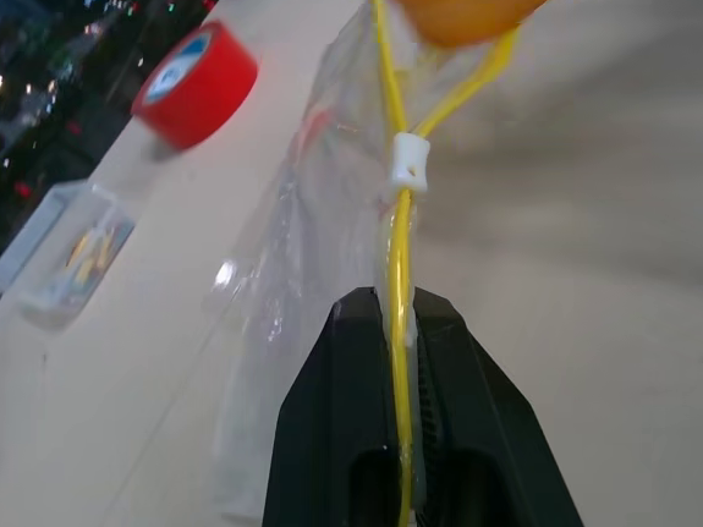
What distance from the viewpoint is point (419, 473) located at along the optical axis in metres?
0.064

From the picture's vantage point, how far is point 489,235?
164mm

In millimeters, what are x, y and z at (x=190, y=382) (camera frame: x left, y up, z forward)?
(75, -55, 223)

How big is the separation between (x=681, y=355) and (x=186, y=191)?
0.322 meters

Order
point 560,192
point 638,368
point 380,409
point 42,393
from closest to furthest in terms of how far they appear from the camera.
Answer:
point 380,409, point 638,368, point 560,192, point 42,393

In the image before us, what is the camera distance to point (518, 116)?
18.2 cm

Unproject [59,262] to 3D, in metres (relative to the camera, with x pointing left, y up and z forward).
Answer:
(0.242, 0.001, 0.392)

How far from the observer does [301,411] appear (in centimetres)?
6.5

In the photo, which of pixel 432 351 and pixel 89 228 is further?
pixel 89 228

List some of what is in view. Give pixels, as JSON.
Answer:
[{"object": "crinkly clear plastic bag", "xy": [302, 272]}]

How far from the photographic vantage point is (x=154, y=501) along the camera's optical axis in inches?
7.62

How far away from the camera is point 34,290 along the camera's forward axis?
0.388 meters

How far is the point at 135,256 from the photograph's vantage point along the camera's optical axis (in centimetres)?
34.7

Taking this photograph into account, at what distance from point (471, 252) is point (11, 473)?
0.300m

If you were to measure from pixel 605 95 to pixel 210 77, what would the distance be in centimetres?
30.0

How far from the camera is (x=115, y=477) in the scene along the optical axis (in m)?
0.218

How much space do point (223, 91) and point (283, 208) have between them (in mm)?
188

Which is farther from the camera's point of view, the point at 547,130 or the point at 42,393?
the point at 42,393
